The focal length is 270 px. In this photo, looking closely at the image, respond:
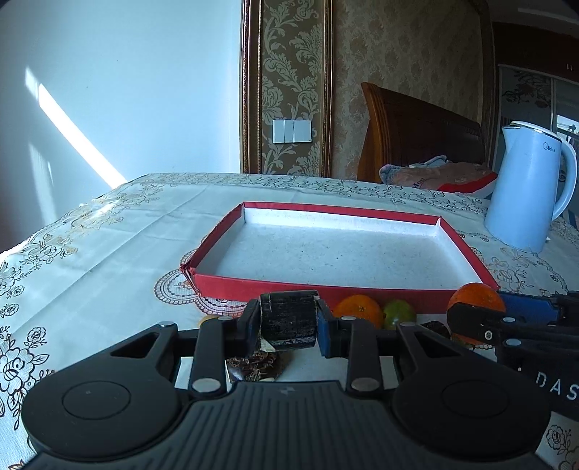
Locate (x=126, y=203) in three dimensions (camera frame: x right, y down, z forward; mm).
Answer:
(-350, -83, 516)

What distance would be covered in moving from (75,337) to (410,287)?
1.150 ft

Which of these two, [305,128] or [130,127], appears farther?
[305,128]

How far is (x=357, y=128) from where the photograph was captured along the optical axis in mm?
1217

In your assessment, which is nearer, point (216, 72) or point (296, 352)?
point (296, 352)

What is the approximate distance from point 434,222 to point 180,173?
2.182 ft

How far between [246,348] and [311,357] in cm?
11.6

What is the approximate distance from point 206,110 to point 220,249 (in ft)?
2.31

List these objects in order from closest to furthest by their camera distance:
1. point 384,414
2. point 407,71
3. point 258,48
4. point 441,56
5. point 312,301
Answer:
point 384,414, point 312,301, point 258,48, point 407,71, point 441,56

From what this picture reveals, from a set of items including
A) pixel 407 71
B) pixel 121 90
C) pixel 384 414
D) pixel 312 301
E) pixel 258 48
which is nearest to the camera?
pixel 384 414

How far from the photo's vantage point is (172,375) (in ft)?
0.25

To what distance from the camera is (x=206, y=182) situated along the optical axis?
641mm

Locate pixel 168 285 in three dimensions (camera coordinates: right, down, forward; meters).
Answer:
(-0.128, 0.049, 0.274)

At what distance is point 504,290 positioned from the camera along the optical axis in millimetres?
262

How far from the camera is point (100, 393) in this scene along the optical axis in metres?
0.05

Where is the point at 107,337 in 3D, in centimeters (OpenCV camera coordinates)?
(-16.3, 8.8, 19.7)

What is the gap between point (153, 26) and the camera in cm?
61.0

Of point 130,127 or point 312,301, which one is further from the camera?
point 130,127

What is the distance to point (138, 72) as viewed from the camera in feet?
2.19

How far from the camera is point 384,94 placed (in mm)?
1155

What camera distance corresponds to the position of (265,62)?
81.1cm

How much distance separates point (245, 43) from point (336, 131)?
58.4 centimetres

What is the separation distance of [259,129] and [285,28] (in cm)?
42.7
